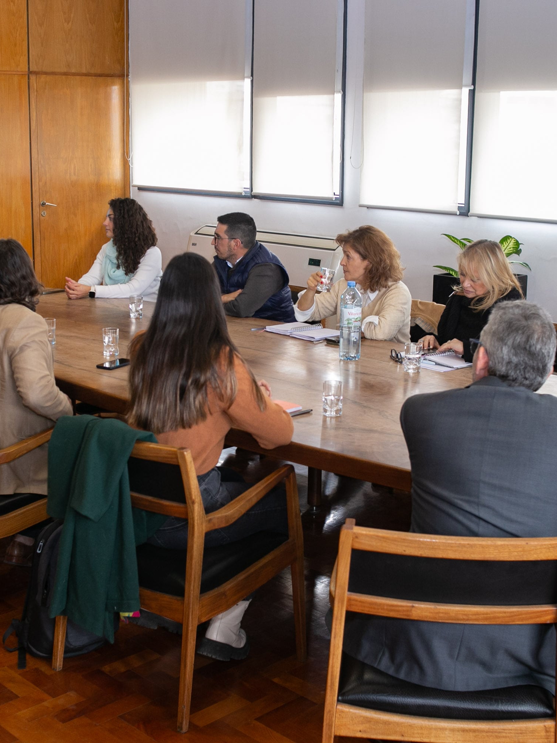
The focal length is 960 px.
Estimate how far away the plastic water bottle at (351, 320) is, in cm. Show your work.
Endpoints: (350, 280), (349, 360)
Actual span ≈ 33.4 cm
Apparent span = √((350 − 349)² + (360 − 280)²) = 80 px
Distance = focal length × actual span ÷ apparent span = 960 × 33.4 ÷ 80 = 400.8 cm
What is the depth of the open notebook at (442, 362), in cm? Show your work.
Endpoints: (420, 363), (471, 364)
Actual span ≈ 21.4 cm
Apparent span = √((471 − 420)² + (364 − 363)²) = 51 px
Distance = focal length × actual span ÷ apparent span = 960 × 21.4 ÷ 51 = 402.8 cm
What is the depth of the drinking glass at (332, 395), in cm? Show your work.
Endpoints: (332, 379), (332, 416)
Actual span ≈ 12.0 cm
Apparent span = 416 − 379 = 37 px
Distance = focal length × actual span ÷ apparent span = 960 × 12.0 ÷ 37 = 311.4 cm
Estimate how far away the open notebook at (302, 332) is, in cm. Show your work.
Endpoints: (266, 327), (338, 335)
Actual span ≈ 34.7 cm
Apparent span = √((338 − 266)² + (335 − 327)²) = 72 px
Distance = focal length × actual span ÷ apparent span = 960 × 34.7 ÷ 72 = 462.7 cm
